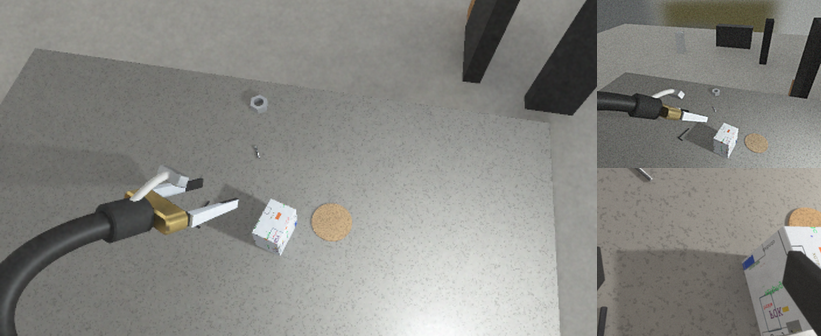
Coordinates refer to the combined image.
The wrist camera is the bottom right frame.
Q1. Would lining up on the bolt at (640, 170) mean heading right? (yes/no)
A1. no

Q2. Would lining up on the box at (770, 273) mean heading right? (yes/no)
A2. yes

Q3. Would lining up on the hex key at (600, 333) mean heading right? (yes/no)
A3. no

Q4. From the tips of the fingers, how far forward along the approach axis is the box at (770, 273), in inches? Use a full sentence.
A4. Along the tool axis, the box at (770, 273) sits beyond the tool tip by 3.0 inches.

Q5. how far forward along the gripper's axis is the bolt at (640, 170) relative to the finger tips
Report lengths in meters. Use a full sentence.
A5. Measured along the approach axis, the fingertips are short of the bolt at (640, 170) by 0.171 meters.

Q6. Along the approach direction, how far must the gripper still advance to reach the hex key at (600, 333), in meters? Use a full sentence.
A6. Along the tool axis, the hex key at (600, 333) sits beyond the tool tip by 0.034 meters.

